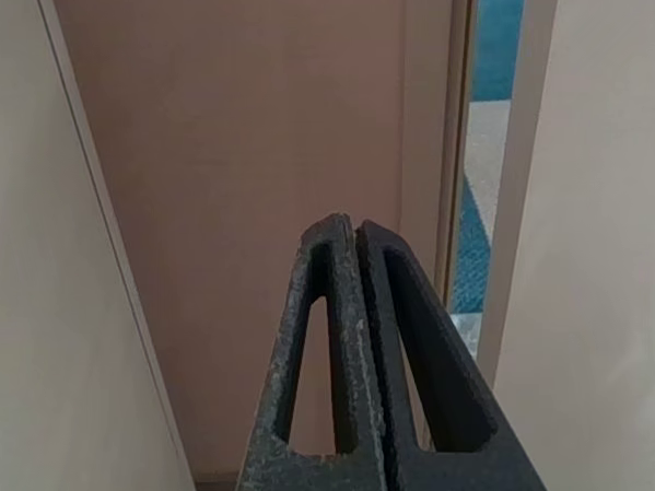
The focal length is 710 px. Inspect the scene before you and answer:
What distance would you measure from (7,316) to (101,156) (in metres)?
0.37

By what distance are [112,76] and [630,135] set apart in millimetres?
510

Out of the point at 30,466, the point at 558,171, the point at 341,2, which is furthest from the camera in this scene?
the point at 341,2

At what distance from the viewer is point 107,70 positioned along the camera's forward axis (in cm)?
74.6

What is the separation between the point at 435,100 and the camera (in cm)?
79.0

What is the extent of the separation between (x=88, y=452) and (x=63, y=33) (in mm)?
421

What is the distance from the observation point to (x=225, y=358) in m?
1.01

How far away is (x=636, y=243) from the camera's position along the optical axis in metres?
0.64

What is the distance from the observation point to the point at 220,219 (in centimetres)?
86.8

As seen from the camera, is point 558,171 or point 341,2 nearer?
point 558,171

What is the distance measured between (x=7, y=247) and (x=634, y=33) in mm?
479

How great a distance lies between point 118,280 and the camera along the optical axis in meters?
0.73

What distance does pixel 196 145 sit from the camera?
0.81 meters

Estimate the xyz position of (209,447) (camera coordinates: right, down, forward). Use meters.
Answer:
(-0.184, 0.312, 1.075)

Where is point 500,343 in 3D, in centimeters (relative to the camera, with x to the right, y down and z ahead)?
(16.6, 9.6, 69.7)

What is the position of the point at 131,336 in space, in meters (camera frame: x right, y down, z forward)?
(-0.212, 0.098, 0.750)

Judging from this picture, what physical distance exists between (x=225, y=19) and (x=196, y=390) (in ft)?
1.83

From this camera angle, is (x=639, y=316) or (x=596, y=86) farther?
(x=639, y=316)

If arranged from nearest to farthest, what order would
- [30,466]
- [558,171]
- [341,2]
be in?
1. [30,466]
2. [558,171]
3. [341,2]

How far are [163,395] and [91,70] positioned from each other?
1.272 ft

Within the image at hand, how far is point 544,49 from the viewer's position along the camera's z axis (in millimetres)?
552

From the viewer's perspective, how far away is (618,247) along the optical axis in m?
0.64

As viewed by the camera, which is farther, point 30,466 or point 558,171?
point 558,171
